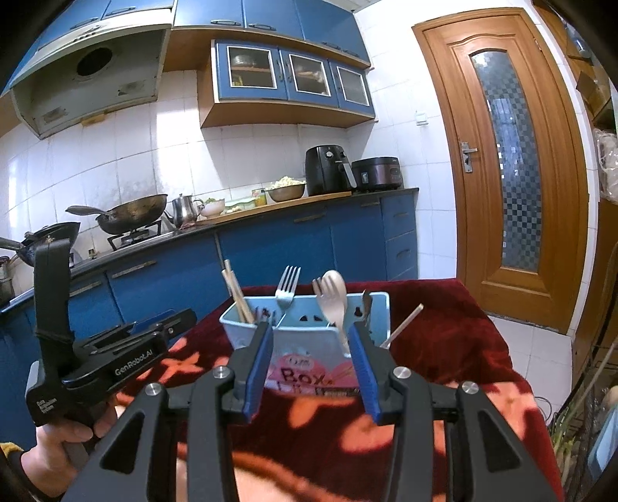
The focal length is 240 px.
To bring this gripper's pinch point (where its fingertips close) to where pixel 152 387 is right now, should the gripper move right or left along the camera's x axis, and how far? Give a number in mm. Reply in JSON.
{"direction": "left", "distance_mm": 58}

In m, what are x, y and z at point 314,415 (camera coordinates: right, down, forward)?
(0.005, 0.162, 0.225)

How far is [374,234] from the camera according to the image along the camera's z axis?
46.33 inches

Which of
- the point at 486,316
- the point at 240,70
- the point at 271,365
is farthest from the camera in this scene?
the point at 240,70

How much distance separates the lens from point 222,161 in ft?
3.708

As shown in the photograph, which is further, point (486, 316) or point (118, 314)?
point (118, 314)

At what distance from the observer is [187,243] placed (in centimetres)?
65.1

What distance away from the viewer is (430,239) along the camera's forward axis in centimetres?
140.3

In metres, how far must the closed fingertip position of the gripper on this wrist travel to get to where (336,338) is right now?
0.096

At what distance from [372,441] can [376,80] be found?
185.9 cm

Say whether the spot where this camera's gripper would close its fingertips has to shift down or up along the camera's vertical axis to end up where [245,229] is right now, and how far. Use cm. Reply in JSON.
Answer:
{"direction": "up", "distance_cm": 16.5}

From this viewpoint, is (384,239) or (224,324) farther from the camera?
(384,239)

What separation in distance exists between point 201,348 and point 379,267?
1.037m

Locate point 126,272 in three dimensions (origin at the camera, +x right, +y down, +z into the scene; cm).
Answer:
(-52.7, 1.3, 53.1)

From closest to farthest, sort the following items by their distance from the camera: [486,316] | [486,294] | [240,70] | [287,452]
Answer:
1. [287,452]
2. [486,316]
3. [240,70]
4. [486,294]

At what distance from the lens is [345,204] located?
3.352 feet

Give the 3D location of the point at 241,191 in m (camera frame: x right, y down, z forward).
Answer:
(-0.376, -0.424, 1.230)

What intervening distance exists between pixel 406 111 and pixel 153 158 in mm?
1503

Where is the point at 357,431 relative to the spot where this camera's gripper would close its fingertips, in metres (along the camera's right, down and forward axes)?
(0.047, 0.129, 0.066)

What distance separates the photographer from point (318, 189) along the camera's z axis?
47.96 inches

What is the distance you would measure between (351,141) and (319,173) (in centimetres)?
68.6

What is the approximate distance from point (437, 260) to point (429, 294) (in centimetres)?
114.4

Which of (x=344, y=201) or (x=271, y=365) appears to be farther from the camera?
(x=344, y=201)

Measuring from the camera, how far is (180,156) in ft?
3.242

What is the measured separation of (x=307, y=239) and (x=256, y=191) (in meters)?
0.514

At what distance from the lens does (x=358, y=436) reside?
0.188m

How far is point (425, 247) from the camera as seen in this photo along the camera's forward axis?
1449 mm
